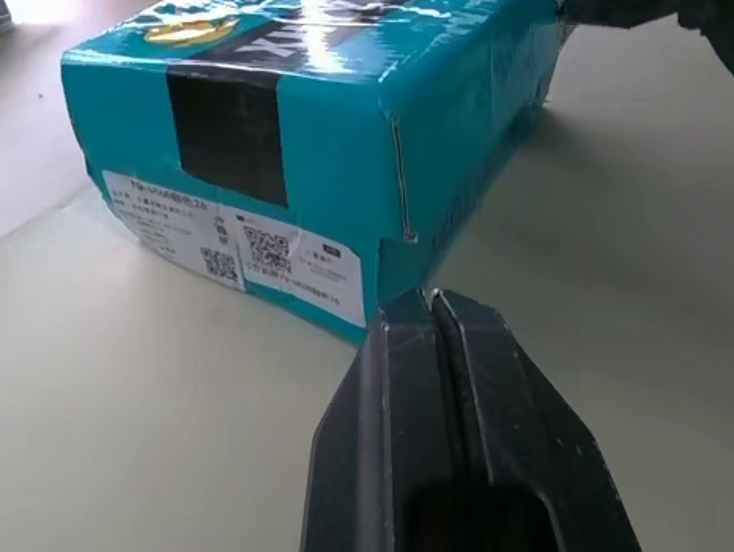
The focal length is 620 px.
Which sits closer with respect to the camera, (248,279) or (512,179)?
(248,279)

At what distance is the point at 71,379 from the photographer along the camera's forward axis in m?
0.212

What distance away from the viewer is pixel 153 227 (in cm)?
24.0

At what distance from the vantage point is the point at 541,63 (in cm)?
26.7

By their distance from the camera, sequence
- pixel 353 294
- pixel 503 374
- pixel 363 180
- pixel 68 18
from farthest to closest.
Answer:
pixel 68 18 → pixel 353 294 → pixel 363 180 → pixel 503 374

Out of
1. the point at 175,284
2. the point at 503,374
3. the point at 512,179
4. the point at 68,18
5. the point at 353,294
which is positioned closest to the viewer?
the point at 503,374

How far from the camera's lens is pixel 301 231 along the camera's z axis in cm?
19.9

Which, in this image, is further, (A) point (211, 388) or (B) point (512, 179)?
(B) point (512, 179)

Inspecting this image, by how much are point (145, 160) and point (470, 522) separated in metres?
0.186

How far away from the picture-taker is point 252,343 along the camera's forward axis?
22.5cm

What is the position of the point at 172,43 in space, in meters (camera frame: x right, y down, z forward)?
(-0.062, -0.074, 0.198)

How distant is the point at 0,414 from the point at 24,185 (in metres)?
0.130

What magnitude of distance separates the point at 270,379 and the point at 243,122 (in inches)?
3.43

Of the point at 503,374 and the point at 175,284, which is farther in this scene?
the point at 175,284

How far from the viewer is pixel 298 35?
188 millimetres

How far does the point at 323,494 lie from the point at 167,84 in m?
0.157

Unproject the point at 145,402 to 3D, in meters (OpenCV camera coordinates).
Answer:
(-0.074, 0.042, 0.206)

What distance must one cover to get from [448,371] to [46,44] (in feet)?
1.349

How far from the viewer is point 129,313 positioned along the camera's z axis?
23.3cm

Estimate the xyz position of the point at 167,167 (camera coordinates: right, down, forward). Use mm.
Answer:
(-67, -37, 211)

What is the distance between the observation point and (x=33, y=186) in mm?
289

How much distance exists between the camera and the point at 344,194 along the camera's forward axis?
0.179m

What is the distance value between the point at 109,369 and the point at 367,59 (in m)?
0.136
